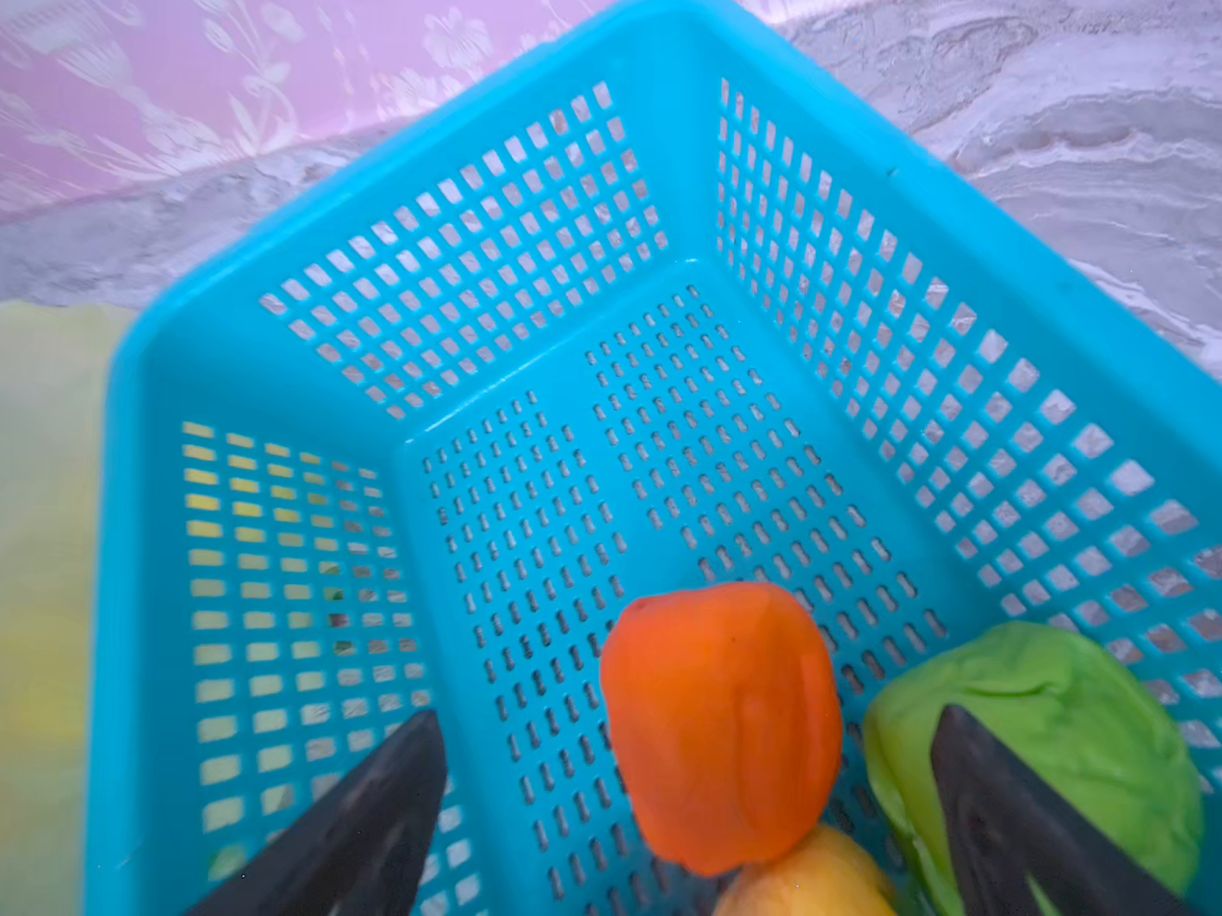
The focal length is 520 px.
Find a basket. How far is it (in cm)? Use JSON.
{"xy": [740, 146], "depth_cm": 20.9}
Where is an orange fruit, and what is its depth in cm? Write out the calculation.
Location: (721, 727)
Endpoints: (612, 749), (841, 707)
Size in pixels = sqrt((841 - 612)**2 + (749 - 707)**2) = 233 px
True size ~ 6.0 cm
Depth = focal length * true size / size in pixels = 520 * 6.0 / 233 = 13.4 cm
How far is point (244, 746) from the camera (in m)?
0.147
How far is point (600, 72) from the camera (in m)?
0.211
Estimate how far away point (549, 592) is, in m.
0.230
